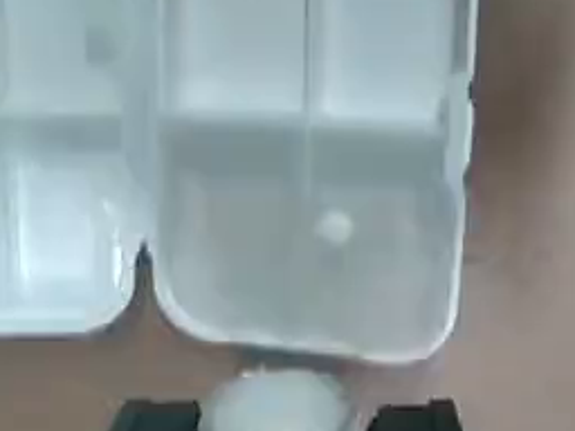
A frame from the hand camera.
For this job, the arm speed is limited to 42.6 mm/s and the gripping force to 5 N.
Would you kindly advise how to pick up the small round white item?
Please grasp it gently and slowly, so that it isn't crushed or knocked away.
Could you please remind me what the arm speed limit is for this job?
The arm speed limit is 42.6 mm/s.
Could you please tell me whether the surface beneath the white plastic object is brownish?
Yes, the surface beneath it is brownish.
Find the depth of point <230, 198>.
Somewhere near 20.7 centimeters.
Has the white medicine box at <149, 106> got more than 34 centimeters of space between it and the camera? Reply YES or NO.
NO.
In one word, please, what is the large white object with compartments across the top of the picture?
Tray
